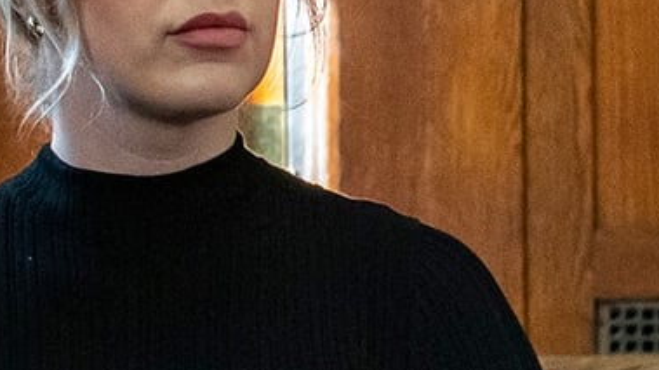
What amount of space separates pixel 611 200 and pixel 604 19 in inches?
10.6

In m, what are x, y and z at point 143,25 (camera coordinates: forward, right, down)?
(3.02, -0.14, -0.12)

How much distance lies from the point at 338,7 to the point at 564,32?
0.34 metres

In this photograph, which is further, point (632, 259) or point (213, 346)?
point (632, 259)

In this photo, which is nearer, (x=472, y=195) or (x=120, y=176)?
(x=120, y=176)

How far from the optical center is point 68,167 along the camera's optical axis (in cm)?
320

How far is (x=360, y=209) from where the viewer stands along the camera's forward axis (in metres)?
3.22

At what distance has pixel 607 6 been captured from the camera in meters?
5.92

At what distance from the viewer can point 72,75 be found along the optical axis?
3.10 meters

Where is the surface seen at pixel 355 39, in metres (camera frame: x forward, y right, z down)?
(6.01, 0.04, -0.22)

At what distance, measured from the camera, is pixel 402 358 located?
10.0 ft

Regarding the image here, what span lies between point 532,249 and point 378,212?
274 cm

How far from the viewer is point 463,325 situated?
3080 mm

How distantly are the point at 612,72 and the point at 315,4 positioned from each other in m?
2.45

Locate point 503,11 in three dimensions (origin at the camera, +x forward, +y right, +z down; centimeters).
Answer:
(594, 26, -26)

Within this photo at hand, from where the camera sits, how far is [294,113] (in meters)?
6.15

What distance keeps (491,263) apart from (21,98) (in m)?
2.59

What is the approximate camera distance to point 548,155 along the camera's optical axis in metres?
5.95

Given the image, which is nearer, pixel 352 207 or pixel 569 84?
pixel 352 207

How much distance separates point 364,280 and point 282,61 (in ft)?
9.74

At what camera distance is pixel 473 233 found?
5959 mm
